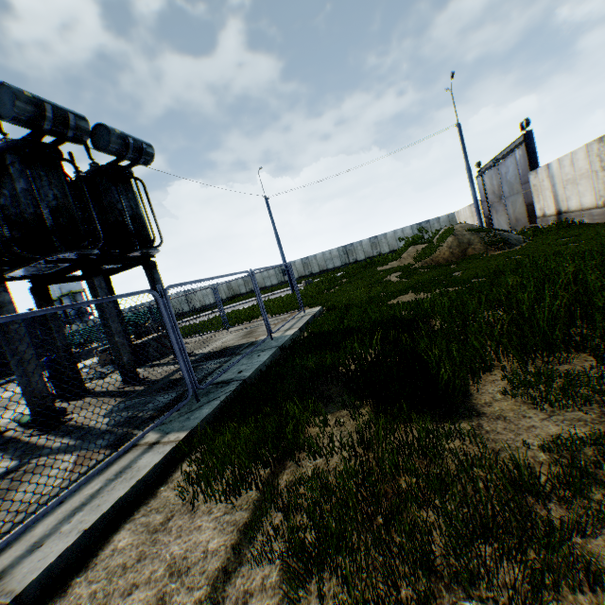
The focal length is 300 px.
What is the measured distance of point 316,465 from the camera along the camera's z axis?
117 inches

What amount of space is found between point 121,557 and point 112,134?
10.3 metres

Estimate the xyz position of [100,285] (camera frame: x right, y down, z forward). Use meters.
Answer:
(-5.53, -0.45, 8.29)

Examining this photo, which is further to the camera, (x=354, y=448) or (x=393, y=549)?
(x=354, y=448)

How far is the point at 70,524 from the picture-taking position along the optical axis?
302 cm

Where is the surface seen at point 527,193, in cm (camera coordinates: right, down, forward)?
(1515, -734, 2033)

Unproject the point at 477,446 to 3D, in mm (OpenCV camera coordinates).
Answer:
(1431, 1177, 2469)

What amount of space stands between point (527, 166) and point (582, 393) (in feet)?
74.5

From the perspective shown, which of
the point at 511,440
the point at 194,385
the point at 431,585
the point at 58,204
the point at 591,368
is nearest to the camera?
the point at 431,585

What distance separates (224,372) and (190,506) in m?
3.48

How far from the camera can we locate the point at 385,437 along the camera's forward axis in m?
3.08

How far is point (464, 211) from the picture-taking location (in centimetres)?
3628

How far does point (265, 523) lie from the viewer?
2.56m

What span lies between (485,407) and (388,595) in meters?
2.16

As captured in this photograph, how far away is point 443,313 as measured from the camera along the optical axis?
6.43 metres

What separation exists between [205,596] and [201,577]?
17cm

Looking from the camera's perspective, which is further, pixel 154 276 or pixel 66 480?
pixel 154 276

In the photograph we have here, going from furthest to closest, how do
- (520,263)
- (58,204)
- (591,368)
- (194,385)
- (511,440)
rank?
1. (520,263)
2. (58,204)
3. (194,385)
4. (591,368)
5. (511,440)

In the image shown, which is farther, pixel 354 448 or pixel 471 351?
pixel 471 351

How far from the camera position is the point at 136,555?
2617 millimetres

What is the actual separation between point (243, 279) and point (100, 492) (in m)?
49.4

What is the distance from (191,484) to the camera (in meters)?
3.29

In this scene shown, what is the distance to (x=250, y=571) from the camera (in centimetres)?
217
